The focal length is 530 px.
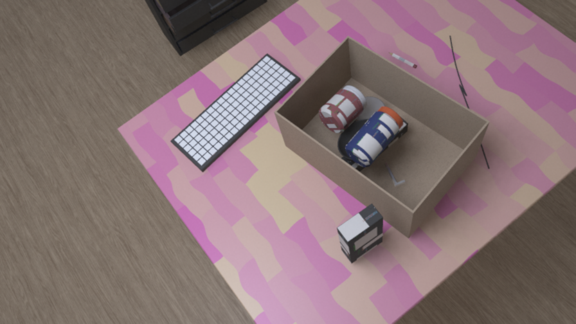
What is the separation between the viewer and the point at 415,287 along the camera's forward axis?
1.148m

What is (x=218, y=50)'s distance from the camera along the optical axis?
258.7 centimetres

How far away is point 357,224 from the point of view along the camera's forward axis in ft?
3.445

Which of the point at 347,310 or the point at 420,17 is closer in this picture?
the point at 347,310

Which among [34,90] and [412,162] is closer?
[412,162]

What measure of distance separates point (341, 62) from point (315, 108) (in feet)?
0.428

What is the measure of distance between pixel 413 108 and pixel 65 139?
1.817 metres

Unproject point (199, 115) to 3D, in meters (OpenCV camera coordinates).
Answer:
(-0.234, -0.123, 1.404)

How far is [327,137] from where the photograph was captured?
4.368ft

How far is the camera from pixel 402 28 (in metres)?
1.441

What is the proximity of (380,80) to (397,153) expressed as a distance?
0.603 feet

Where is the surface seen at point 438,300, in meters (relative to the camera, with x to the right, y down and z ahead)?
(0.552, 0.507, 1.942)

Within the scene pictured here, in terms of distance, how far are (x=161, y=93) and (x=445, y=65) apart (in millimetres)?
1539

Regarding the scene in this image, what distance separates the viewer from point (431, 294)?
76.96 inches

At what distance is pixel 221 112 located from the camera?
1.395 metres

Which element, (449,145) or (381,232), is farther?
(449,145)

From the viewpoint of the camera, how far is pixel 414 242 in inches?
46.84
